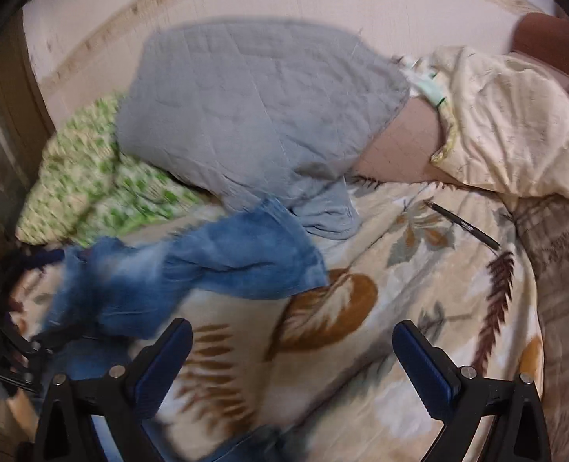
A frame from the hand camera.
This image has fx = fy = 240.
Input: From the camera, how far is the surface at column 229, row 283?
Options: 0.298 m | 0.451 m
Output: 0.298 m
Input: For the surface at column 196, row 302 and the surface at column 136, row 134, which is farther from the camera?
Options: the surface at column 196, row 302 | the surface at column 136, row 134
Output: the surface at column 136, row 134
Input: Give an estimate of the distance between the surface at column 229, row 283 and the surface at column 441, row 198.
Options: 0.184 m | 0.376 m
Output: 0.376 m
